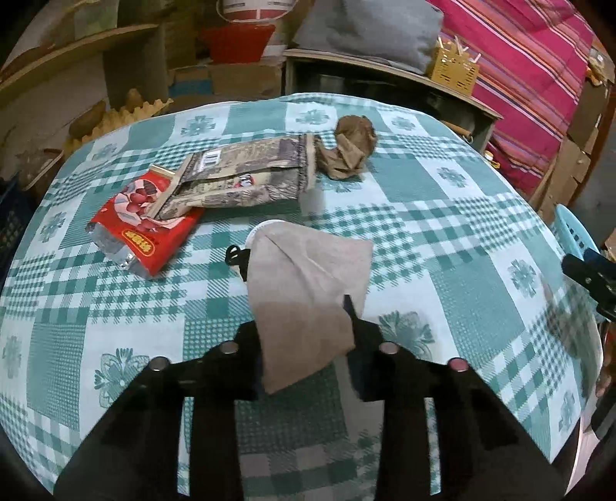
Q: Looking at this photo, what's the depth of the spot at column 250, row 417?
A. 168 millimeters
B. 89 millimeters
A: B.
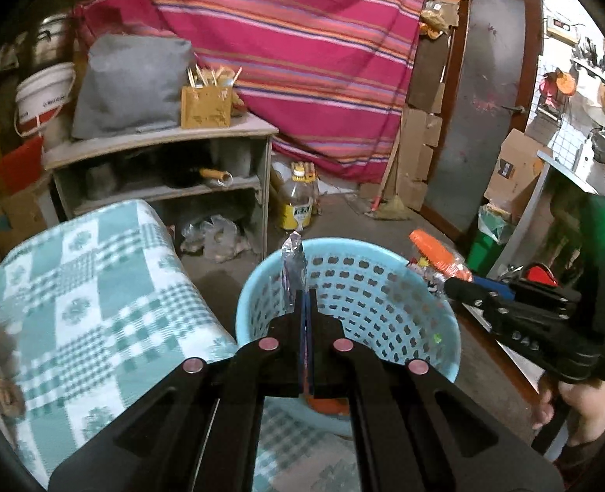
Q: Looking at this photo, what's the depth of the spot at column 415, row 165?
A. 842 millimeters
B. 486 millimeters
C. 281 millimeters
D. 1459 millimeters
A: D.
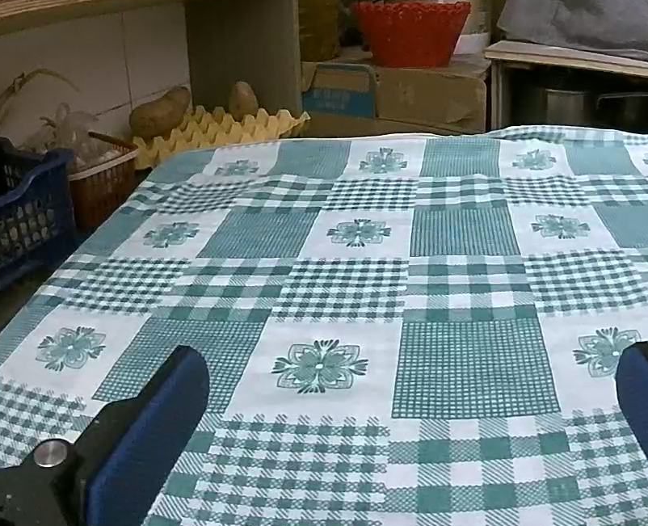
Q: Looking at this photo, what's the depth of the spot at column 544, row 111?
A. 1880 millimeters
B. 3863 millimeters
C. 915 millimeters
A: C.
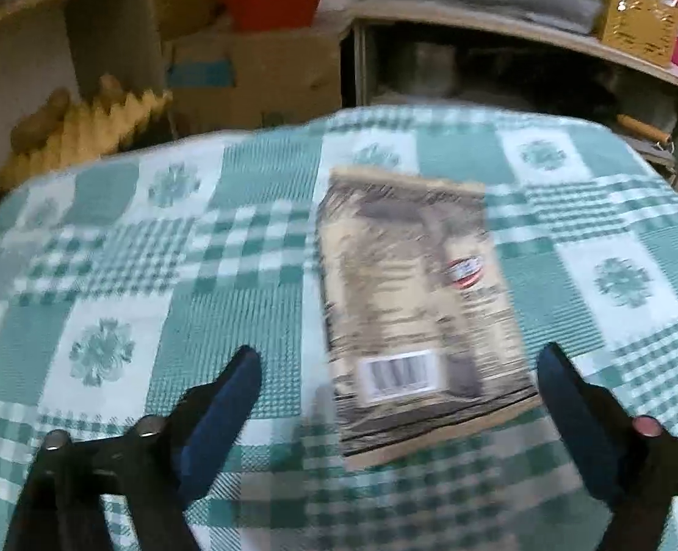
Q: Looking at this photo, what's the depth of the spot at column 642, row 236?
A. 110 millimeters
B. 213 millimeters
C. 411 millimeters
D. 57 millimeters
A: B.
